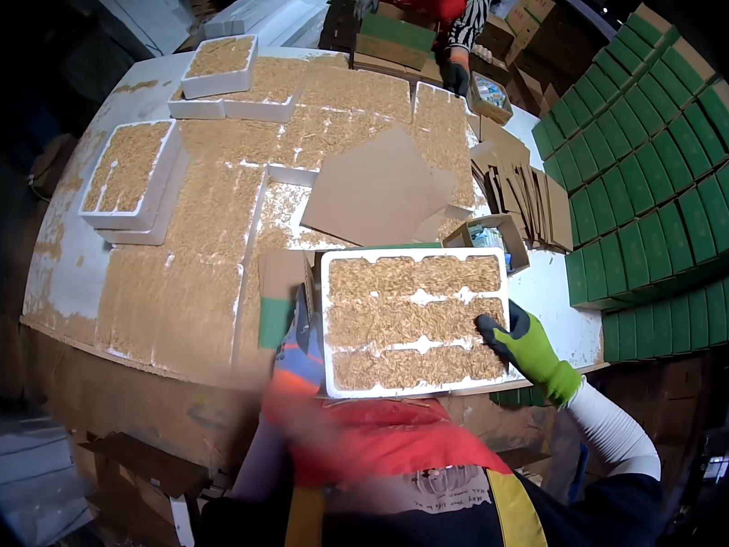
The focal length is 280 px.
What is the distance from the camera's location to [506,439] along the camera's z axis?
1.398 metres

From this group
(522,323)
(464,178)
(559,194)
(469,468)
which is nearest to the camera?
(469,468)

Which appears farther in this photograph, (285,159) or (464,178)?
(464,178)

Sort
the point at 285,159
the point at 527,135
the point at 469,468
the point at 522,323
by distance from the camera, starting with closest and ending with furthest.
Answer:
the point at 469,468, the point at 522,323, the point at 285,159, the point at 527,135

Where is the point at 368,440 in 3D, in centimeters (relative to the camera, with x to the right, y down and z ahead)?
(0.5, 16.8, 24.6)

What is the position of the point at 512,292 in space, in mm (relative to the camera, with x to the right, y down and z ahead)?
(436, 55, 737)

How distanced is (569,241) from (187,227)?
1.141 metres

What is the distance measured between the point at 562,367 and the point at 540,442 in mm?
1853

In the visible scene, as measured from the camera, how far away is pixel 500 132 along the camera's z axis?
0.917 meters

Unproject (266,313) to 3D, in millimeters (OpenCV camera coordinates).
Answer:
(-190, 79, 519)

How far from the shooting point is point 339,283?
339 millimetres

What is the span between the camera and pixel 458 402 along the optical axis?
135.4cm

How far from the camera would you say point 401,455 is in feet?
0.689

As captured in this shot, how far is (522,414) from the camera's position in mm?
1352

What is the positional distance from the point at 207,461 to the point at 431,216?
1.454 metres

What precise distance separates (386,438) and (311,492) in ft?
0.313

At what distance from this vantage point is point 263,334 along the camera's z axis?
1.660ft

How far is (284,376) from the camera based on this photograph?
320mm

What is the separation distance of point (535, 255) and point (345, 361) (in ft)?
2.505

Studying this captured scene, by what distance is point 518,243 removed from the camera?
0.636 metres

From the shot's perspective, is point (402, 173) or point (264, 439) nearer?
point (264, 439)

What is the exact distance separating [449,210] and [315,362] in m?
0.586

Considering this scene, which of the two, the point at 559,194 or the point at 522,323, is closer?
the point at 522,323
